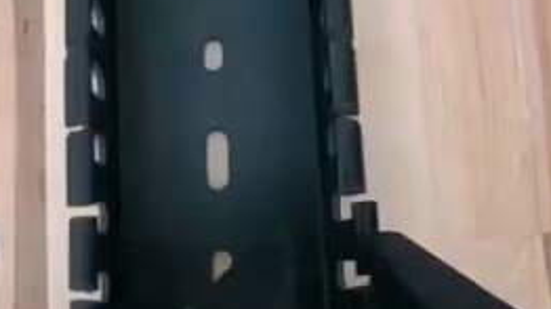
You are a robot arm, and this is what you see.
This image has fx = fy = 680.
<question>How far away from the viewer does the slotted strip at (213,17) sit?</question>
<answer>Maybe 14.2 centimetres.</answer>
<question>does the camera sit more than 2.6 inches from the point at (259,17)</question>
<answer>Yes.</answer>
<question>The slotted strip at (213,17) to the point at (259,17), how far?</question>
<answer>They're about 1.0 centimetres apart.</answer>
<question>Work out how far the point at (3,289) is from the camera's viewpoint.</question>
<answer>I'd say 15.5 centimetres.</answer>
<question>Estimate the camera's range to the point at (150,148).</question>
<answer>13.8 centimetres.</answer>
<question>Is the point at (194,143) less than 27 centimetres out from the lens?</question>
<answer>Yes.</answer>
